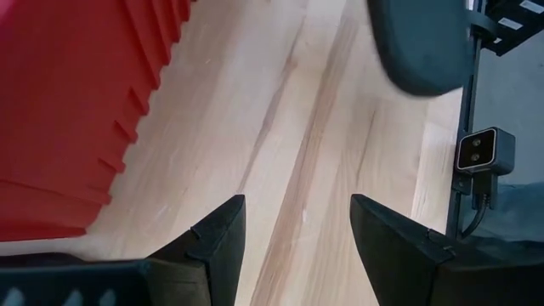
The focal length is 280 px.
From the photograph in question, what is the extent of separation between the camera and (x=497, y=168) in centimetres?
28.5

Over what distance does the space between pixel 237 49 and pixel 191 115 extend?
9.9 centimetres

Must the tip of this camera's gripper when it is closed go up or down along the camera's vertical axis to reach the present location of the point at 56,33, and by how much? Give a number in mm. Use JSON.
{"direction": "up", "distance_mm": 76}

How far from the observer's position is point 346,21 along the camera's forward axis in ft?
1.196

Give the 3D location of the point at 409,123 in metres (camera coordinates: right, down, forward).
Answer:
(0.167, -0.040, 0.339)

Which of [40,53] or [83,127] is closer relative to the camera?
[40,53]

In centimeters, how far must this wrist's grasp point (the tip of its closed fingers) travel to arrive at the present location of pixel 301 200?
18.3

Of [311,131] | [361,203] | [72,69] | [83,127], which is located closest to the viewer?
[361,203]

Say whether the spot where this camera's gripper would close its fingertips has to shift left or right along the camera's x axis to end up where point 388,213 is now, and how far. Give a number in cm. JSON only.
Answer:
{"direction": "right", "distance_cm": 2.6}

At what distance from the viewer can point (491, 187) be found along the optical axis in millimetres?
288

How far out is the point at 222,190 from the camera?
0.910ft

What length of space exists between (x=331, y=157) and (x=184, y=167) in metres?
0.158

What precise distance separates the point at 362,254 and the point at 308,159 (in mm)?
209

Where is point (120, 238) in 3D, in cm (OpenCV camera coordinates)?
(-14.1, 7.6, 25.0)

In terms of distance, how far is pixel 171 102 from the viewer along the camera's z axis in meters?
0.294

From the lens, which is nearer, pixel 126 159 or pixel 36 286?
pixel 36 286

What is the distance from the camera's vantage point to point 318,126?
0.316 meters

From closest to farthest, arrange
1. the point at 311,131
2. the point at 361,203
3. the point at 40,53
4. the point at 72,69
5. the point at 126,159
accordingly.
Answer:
the point at 361,203 < the point at 40,53 < the point at 72,69 < the point at 126,159 < the point at 311,131

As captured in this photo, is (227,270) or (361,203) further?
(361,203)

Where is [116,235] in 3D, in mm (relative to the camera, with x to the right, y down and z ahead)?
(-144, 73, 250)

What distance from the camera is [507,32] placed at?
0.592m

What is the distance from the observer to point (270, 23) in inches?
13.55

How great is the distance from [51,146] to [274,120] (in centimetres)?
20.4

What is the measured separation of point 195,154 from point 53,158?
137 mm

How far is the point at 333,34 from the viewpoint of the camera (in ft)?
1.166

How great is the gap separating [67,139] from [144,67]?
110 millimetres

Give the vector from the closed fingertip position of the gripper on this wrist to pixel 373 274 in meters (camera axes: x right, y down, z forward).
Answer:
(0.022, 0.019, -0.021)
